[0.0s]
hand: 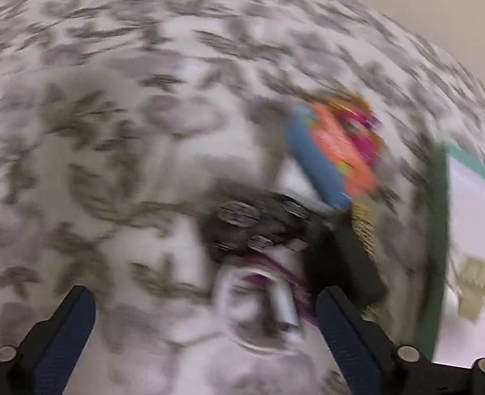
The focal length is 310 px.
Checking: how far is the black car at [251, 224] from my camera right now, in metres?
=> 0.183
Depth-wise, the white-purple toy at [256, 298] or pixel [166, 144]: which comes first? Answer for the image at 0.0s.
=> white-purple toy at [256, 298]
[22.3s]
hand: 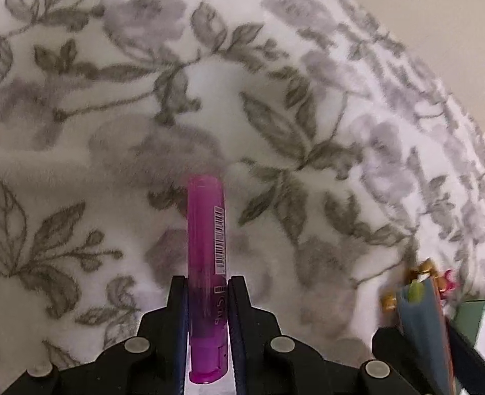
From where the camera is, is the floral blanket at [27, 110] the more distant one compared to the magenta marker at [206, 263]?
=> yes
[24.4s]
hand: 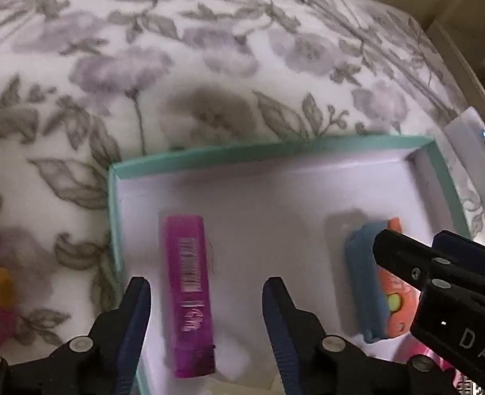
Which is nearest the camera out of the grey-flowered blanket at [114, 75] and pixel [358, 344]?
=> pixel [358, 344]
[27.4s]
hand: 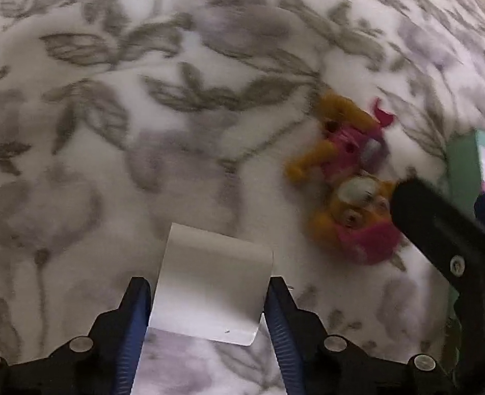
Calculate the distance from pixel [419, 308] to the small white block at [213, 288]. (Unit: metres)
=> 0.125
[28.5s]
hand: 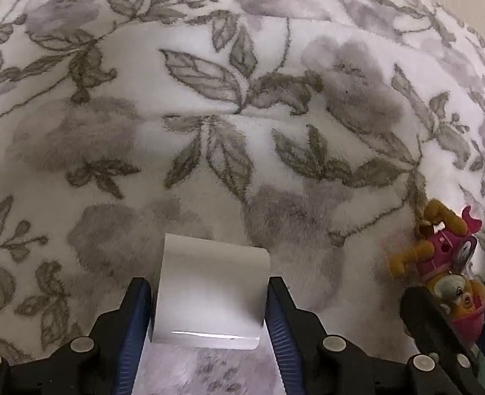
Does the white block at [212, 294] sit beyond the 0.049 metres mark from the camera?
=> yes
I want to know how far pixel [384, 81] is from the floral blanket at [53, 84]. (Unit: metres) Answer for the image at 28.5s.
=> 0.206
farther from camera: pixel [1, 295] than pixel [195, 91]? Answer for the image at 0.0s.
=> no
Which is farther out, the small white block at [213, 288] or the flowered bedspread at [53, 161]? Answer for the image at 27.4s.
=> flowered bedspread
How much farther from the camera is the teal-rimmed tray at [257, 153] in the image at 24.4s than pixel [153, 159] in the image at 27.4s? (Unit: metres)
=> 0.024
